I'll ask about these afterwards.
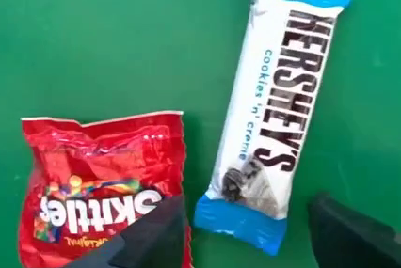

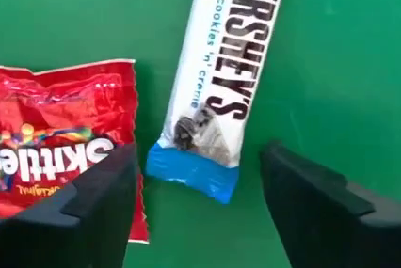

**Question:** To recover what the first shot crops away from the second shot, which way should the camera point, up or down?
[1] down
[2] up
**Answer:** 1

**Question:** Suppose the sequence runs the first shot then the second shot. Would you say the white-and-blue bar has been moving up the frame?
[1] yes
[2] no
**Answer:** 1

